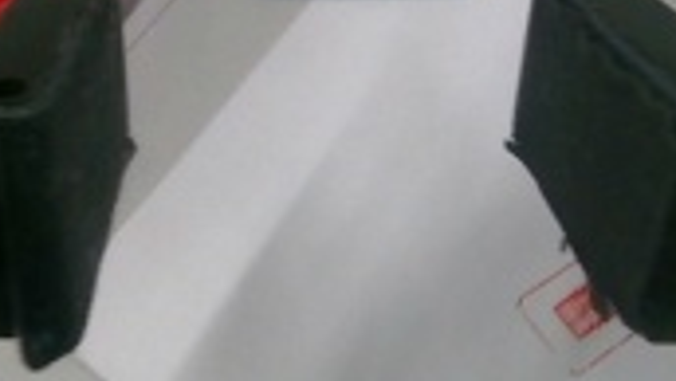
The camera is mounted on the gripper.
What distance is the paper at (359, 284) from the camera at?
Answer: 13.8cm or so.
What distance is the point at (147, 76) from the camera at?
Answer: 15.8cm or so.
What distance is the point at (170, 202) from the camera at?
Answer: 14.7cm or so.
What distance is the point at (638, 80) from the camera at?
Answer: 8.6cm or so.
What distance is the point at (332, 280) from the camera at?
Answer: 13.9cm or so.
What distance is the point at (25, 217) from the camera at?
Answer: 7.9cm or so.
